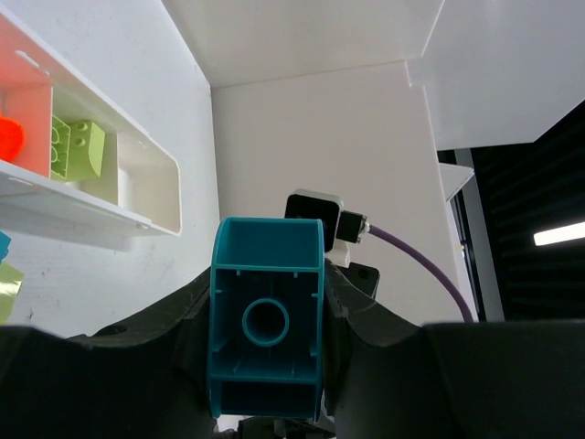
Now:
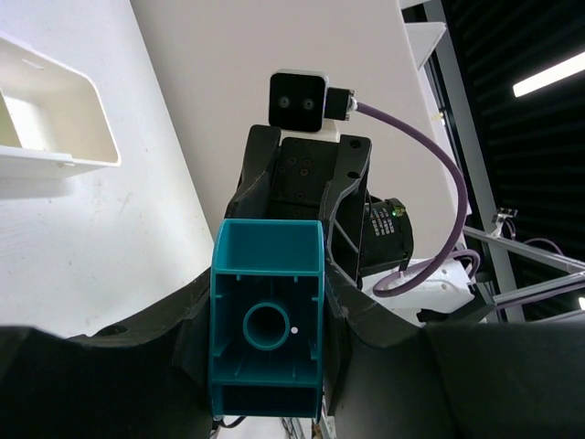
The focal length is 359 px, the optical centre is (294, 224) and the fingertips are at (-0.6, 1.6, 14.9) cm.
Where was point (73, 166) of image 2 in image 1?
[146, 229]
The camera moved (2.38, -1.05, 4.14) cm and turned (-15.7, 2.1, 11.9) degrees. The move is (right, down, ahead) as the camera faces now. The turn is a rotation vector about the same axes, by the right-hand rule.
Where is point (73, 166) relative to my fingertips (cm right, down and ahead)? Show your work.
Match in image 1: (146, 229)
Lens distortion: small
With the camera's turn undone = (146, 229) rotated by (15.7, -2.1, -11.9) degrees = (121, 162)
Disparity in x = 121 - 73 = 48 px
Pixels from centre = 121 - 294 = -173 px
Depth = (focal length * move right - pixels from centre * move ahead) / disparity = (359 * 2.38 - (-173) * 4.14) / 48 = (854.42 - (-716.22)) / 48 = 1570.64 / 48 = 32.7 cm
Right of the camera ~ -20.4 cm
Down from the camera ~ -5.3 cm
From the fingertips = (right, down, depth) - fingertips = (-20.4, -5.3, 32.7) - (-0.6, 1.6, 14.9) = (-19.8, -6.9, 17.8) cm
Is that point where the fingertips would close? no
